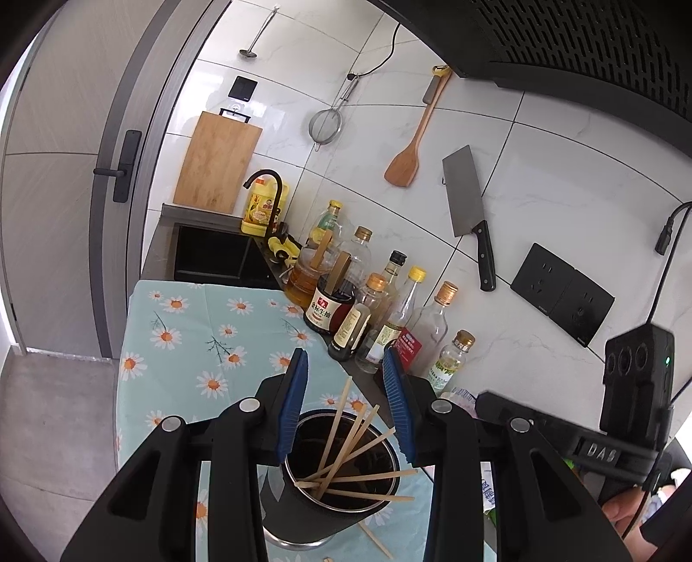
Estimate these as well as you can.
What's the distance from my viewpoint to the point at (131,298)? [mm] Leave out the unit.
431

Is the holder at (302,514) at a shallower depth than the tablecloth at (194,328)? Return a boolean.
true

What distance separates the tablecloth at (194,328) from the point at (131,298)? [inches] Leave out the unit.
6.9

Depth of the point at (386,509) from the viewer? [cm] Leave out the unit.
28.0

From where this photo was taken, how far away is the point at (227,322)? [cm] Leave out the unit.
50.9

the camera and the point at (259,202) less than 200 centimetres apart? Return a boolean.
true

